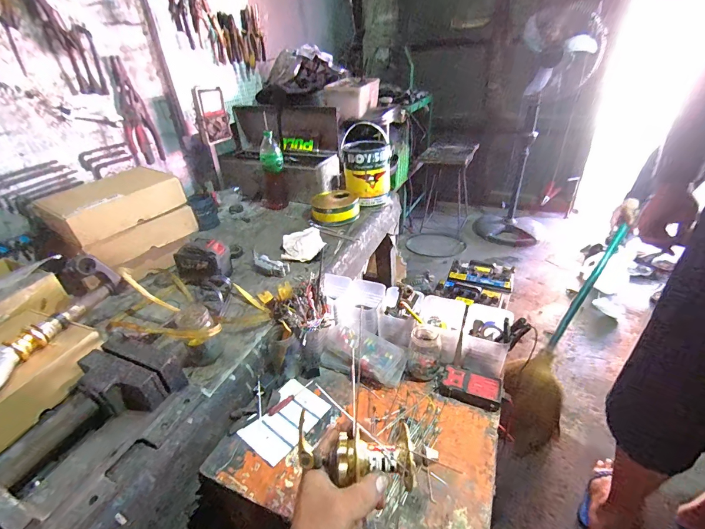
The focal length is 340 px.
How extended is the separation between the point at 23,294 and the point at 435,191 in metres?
2.03

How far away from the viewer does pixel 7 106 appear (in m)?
0.77

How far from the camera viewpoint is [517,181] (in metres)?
2.00

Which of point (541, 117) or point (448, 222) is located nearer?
point (541, 117)

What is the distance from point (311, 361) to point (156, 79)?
3.421 ft

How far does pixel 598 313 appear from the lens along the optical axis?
1.50 metres

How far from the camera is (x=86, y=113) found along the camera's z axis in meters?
0.91

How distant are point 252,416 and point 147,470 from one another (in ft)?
0.59

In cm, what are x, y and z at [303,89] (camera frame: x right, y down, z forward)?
(-18.6, -67.0, 128.9)

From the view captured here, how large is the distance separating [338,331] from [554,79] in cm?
169.9

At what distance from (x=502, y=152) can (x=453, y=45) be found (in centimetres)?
76.0

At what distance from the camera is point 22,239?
32.71 inches

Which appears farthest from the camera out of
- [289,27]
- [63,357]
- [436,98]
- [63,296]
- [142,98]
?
[436,98]

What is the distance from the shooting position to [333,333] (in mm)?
729

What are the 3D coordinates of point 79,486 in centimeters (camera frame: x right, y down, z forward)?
(-36.3, 29.4, 44.8)

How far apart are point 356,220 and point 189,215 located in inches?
20.08

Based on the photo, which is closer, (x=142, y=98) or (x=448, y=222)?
(x=142, y=98)

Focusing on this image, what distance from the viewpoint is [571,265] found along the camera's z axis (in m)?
1.82

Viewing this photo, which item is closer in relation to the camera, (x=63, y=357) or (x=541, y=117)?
(x=63, y=357)

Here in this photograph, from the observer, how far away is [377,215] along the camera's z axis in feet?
3.90

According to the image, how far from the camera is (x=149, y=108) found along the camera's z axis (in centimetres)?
106.8

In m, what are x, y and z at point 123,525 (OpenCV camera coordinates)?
(-0.306, 0.347, 0.449)

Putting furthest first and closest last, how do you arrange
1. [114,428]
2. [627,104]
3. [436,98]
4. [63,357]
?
1. [436,98]
2. [627,104]
3. [63,357]
4. [114,428]
